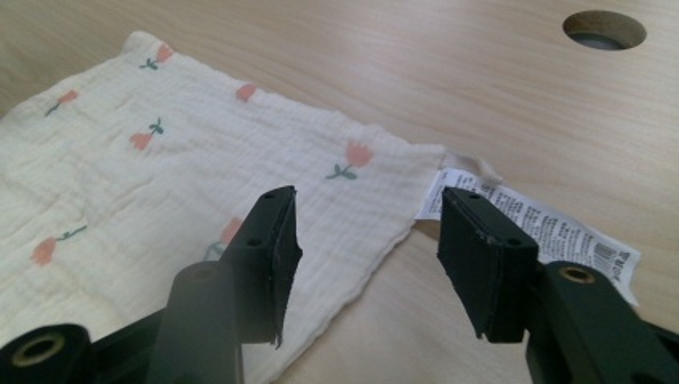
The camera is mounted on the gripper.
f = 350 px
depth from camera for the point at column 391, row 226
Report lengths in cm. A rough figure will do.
17 centimetres
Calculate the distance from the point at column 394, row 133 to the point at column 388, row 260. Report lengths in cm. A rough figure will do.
8 centimetres
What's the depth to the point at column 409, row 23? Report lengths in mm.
267 millimetres
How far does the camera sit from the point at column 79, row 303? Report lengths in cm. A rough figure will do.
16 centimetres
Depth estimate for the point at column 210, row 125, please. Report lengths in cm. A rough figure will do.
22 centimetres
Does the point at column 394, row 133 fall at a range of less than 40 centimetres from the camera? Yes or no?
yes
